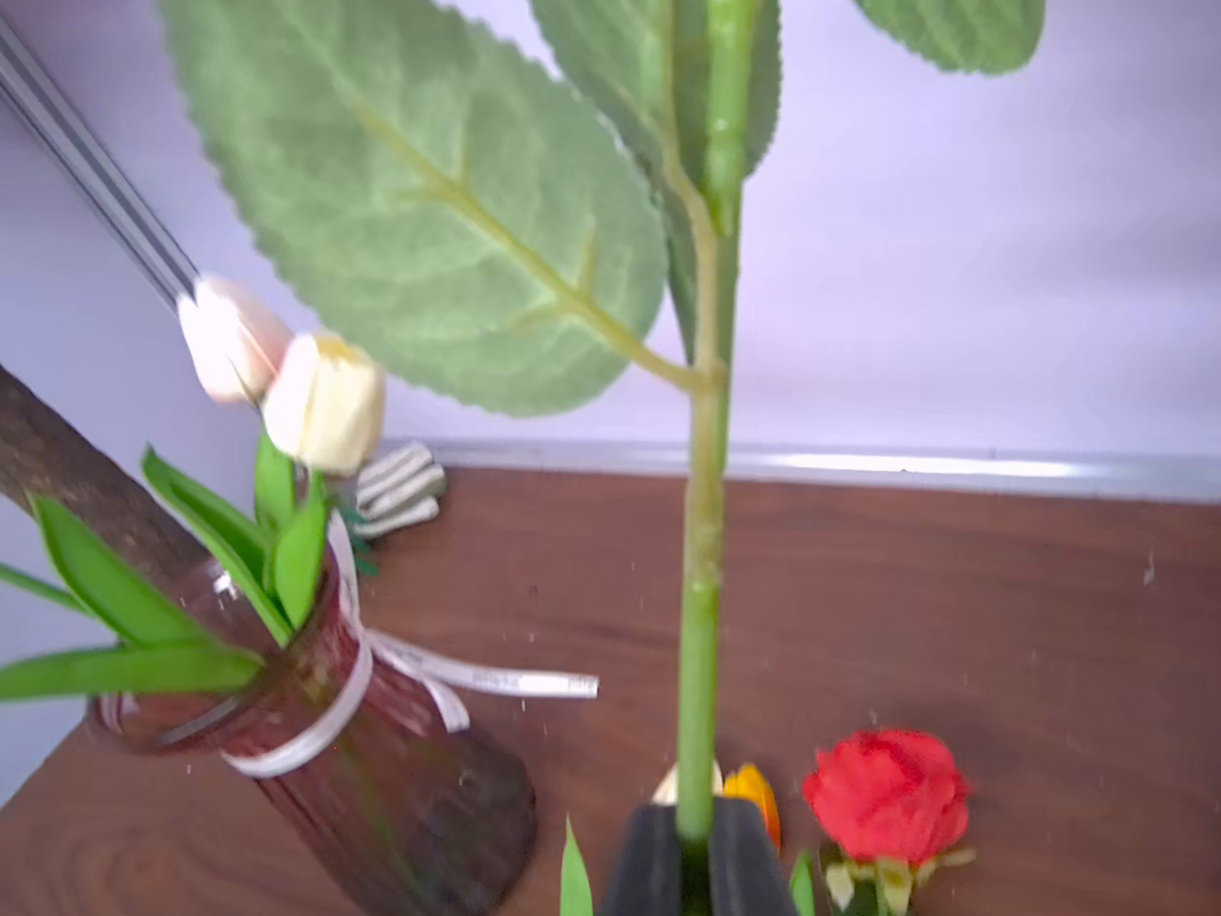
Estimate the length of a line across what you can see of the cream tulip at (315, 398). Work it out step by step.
Physical span ≈ 3.8 cm
Edges: (275, 380), (381, 429)
Apparent span = √((381 − 275)² + (429 − 380)²) = 117 px
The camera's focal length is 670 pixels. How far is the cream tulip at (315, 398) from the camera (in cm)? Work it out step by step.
Depth = focal length × physical span / apparent span = 670 × 3.8 / 117 = 21.8 cm
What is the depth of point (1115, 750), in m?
0.366
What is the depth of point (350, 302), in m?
0.068
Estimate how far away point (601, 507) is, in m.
0.628
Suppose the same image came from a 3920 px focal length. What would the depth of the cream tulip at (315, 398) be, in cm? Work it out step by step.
Depth = focal length × physical span / apparent span = 3920 × 3.8 / 117 = 127.3 cm
